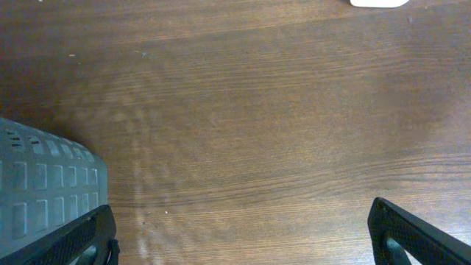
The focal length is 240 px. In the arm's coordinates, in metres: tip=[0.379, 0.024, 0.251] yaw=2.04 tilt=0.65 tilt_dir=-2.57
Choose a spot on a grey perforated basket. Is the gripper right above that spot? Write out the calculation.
Grey perforated basket: at (53, 174)
Spot straight below the gripper: (248, 189)
Error right in the picture ≈ -0.195 m
Error up in the picture ≈ 0.018 m
Picture right, in the arm's axes = (cos(yaw), sin(yaw)) = (cos(2.04), sin(2.04)) = (-0.452, 0.892)
Picture up, in the arm's axes = (-sin(yaw), cos(yaw)) = (-0.892, -0.452)
Move = error right × picture right + error up × picture up = -0.195 × (-0.452, 0.892) + 0.018 × (-0.892, -0.452) = (0.072, -0.182) m
Goal = tip + move = (0.379, 0.024) + (0.072, -0.182) = (0.451, -0.158) m
Length of the move = √(0.072² + (-0.182)²) = 0.196 m
Lined up (within 0.02 m)? 0.196 ≥ 0.02, so no
